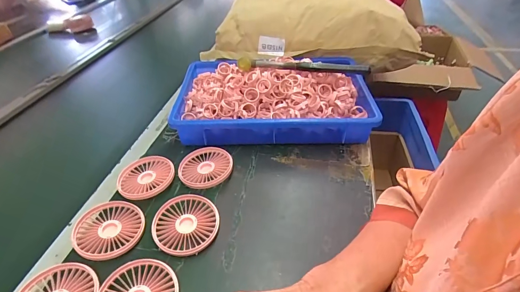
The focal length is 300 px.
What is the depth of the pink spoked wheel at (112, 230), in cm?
41.0
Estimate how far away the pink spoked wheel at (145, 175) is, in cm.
48.3
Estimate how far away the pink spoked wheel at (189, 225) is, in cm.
41.4
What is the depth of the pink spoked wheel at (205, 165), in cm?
49.8
